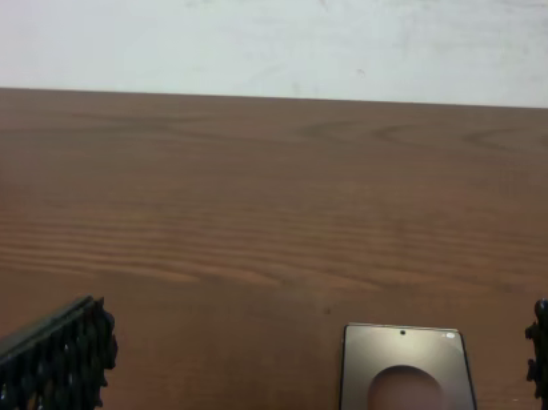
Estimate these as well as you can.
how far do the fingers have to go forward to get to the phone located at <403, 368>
Approximately 0.11 metres.
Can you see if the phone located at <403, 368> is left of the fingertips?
No.
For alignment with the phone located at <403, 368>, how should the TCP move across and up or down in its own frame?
Right 0.04 metres, down 0.15 metres.
